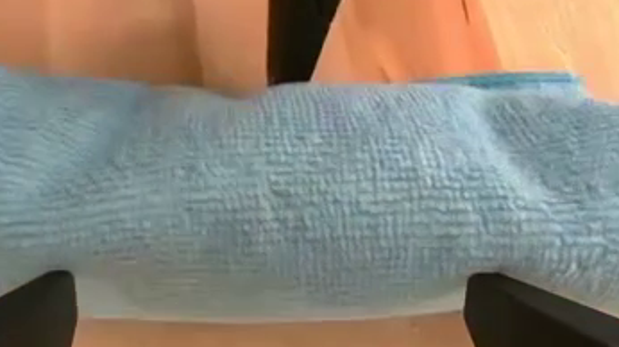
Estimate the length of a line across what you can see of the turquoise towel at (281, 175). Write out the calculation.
Real size ≈ 4.9 cm
Edge pixels: (279, 318), (283, 86)
Apparent size = √((283 - 279)² + (318 - 86)²) = 232 px
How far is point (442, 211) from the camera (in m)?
0.106
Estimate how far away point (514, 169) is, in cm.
11.1
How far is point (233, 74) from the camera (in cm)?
18.4
